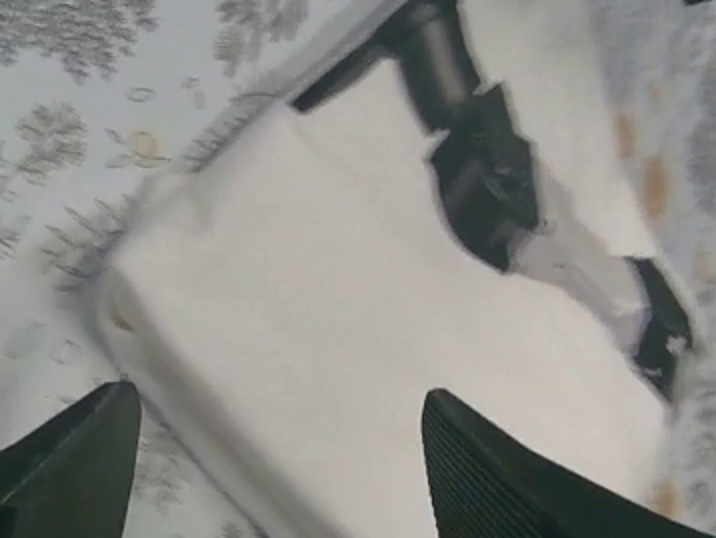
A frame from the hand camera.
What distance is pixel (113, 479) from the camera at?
Approximately 12.6 centimeters.
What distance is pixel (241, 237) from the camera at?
Approximately 21.8 centimeters.
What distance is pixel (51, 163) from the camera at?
Approximately 19.8 centimeters.
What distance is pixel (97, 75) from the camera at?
Approximately 20.9 centimeters.
